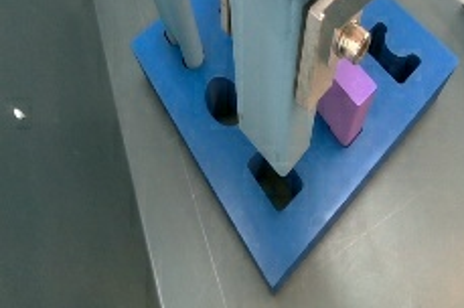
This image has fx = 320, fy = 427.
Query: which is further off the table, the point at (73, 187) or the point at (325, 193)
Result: point at (73, 187)
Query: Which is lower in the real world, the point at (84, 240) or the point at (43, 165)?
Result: point at (84, 240)
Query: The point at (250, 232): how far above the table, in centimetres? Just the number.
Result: 4.9
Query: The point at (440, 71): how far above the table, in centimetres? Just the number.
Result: 5.0
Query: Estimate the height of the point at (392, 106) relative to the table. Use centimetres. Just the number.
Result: 4.9
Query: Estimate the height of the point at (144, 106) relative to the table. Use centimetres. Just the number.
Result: 0.0
